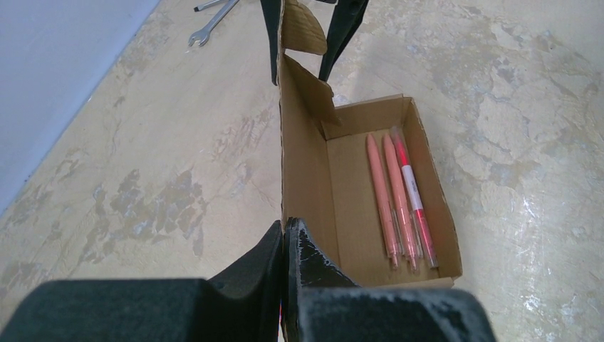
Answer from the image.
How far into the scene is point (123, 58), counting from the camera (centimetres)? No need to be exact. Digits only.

55

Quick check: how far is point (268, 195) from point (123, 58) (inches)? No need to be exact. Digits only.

16

